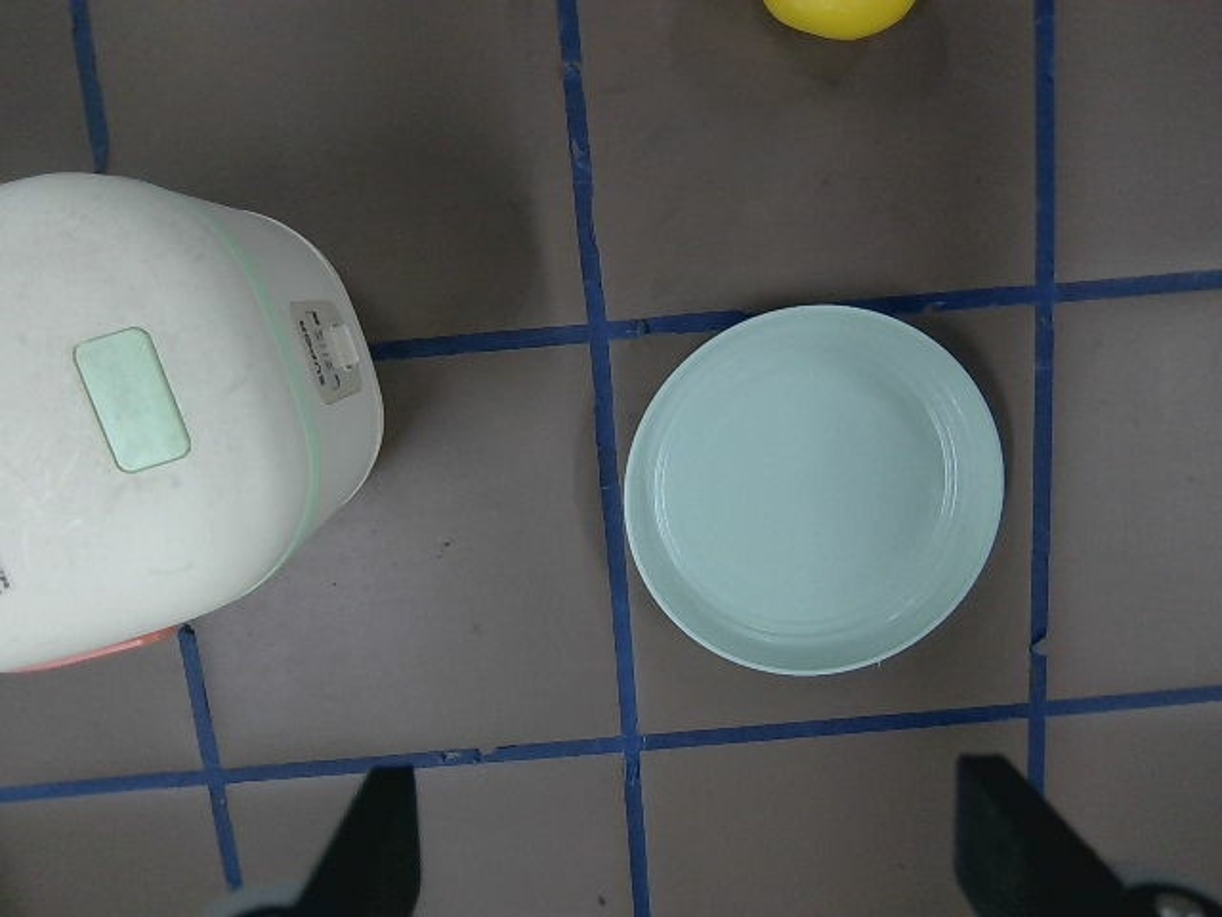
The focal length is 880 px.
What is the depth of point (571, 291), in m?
0.47
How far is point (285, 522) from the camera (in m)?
0.32
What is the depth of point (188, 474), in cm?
30.1
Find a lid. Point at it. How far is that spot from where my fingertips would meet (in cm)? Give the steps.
Where the fingertips would meet: at (682, 784), depth ≈ 16.0 cm
Lid: at (155, 449), depth ≈ 29.7 cm
Forward = object depth - fingertip depth = 29.7 - 16.0 = 13.7 cm
Right of the fingertips ≈ -16.8 cm
Down from the fingertips ≈ -6.1 cm
Total distance = sqrt(forward^2 + right^2 + down^2) = sqrt(13.7^2 + (-16.8)^2 + (-6.1)^2) = 22.5 cm
